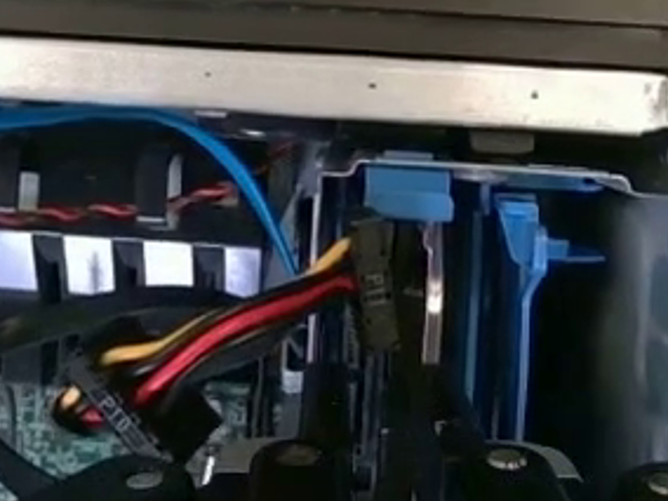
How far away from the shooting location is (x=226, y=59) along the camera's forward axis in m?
0.157

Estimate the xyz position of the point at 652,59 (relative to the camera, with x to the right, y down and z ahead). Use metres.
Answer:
(0.055, -0.033, 0.157)

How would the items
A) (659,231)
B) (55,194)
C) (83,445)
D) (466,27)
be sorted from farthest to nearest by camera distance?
(83,445) > (55,194) > (659,231) > (466,27)

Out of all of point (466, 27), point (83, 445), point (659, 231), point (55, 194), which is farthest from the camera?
point (83, 445)

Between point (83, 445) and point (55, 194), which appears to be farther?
point (83, 445)

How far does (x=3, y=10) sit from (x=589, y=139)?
110mm

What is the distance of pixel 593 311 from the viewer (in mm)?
225

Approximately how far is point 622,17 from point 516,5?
0.018 meters

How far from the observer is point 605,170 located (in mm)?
177

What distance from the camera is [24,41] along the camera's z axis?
6.22 inches

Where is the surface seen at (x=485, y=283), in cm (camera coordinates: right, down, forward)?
(3.5, 0.7, 21.7)

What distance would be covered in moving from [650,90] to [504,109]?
2.5cm

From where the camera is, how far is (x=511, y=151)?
16.8 centimetres

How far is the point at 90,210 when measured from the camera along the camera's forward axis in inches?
8.65

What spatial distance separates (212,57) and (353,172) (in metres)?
0.045

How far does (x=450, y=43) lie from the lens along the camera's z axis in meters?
0.156

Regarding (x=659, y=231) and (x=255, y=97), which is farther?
(x=659, y=231)

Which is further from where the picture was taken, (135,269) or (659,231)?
(135,269)

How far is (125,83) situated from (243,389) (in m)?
0.180

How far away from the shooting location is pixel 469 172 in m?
0.181

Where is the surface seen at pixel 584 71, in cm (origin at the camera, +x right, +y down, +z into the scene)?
(4.3, -3.1, 15.7)

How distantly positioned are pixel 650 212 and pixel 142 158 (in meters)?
0.116

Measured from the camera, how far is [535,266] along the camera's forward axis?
0.188 metres
